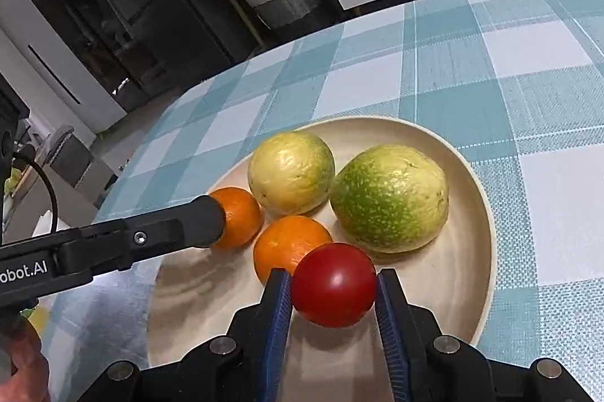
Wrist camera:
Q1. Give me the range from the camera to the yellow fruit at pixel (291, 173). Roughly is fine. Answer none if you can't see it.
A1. About 18 cm

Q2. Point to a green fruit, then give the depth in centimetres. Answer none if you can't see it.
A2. (388, 197), 14 cm

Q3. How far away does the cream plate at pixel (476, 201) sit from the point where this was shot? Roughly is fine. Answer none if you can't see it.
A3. About 14 cm

